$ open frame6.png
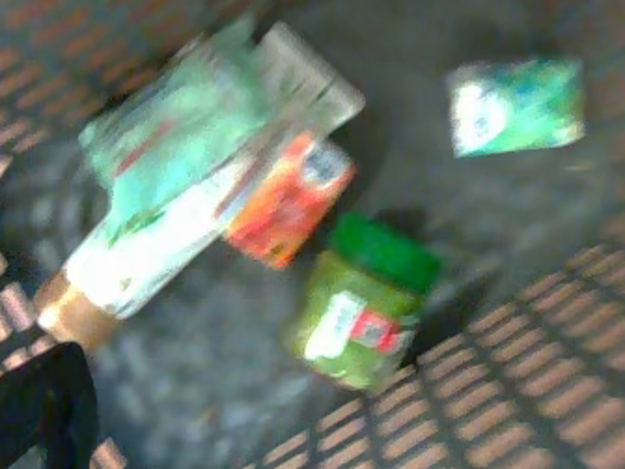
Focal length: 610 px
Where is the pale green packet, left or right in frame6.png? right
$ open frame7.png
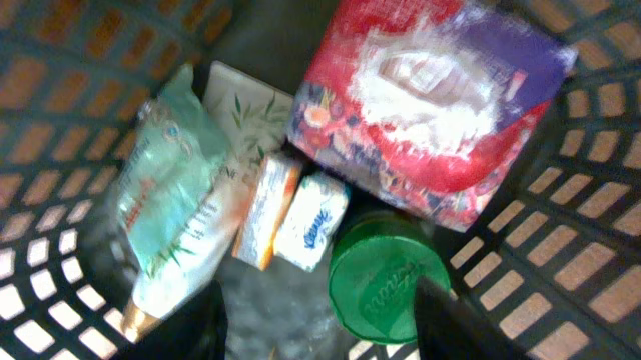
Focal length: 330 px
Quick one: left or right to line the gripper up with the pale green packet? left
